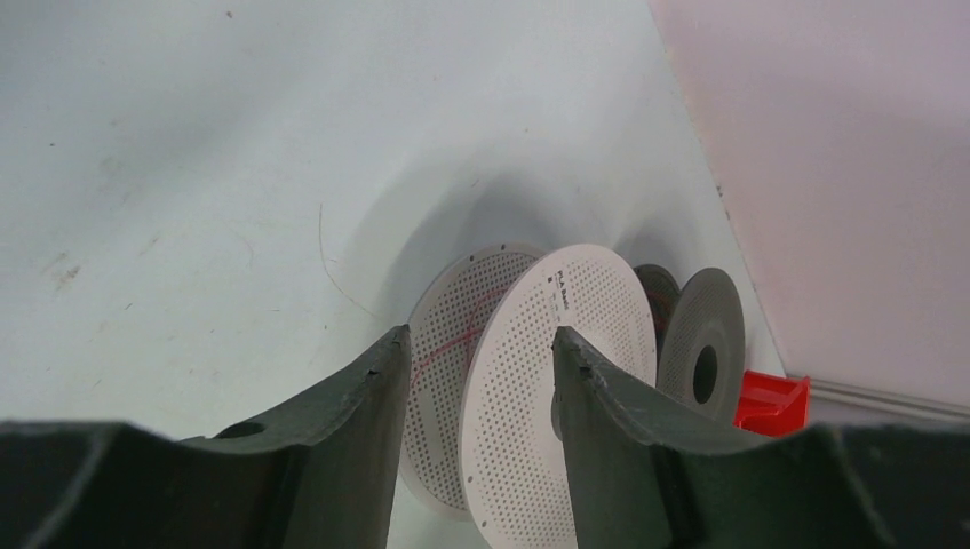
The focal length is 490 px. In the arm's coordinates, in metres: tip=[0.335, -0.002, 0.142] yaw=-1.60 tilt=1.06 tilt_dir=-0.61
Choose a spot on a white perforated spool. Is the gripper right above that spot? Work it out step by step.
White perforated spool: pixel (462, 296)
Where the gripper would land: (298, 303)
Offset right in the image ≈ 0.109 m
Offset up in the image ≈ -0.005 m
Image right, in the arm's axes = (cos(yaw), sin(yaw)) = (cos(-1.60), sin(-1.60)) = (-0.029, -1.000)
Image up, in the arm's axes = (-sin(yaw), cos(yaw)) = (1.000, -0.029)
Move = offset right · image right + offset up · image up = 0.109 · (-0.029, -1.000) + (-0.005) · (1.000, -0.029) = (-0.008, -0.109) m
New position = tip + move = (0.335, -0.002) + (-0.008, -0.109) = (0.327, -0.111) m
Length of the move = √((-0.008)² + (-0.109)²) = 0.109 m
Lined up (within 0.02 m)? 0.109 ≥ 0.02, so no
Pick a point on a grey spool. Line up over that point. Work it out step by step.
Grey spool: pixel (701, 357)
Where the gripper would land: (298, 303)
Offset right in the image ≈ 0.364 m
Offset up in the image ≈ -0.078 m
Image right, in the arm's axes = (cos(yaw), sin(yaw)) = (cos(-1.60), sin(-1.60)) = (-0.029, -1.000)
Image up, in the arm's axes = (-sin(yaw), cos(yaw)) = (1.000, -0.029)
Move = offset right · image right + offset up · image up = 0.364 · (-0.029, -1.000) + (-0.078) · (1.000, -0.029) = (-0.089, -0.362) m
New position = tip + move = (0.335, -0.002) + (-0.089, -0.362) = (0.246, -0.364) m
Length of the move = √((-0.089)² + (-0.362)²) = 0.373 m
Lined up to begin with (within 0.02 m)? 0.373 ≥ 0.02, so no
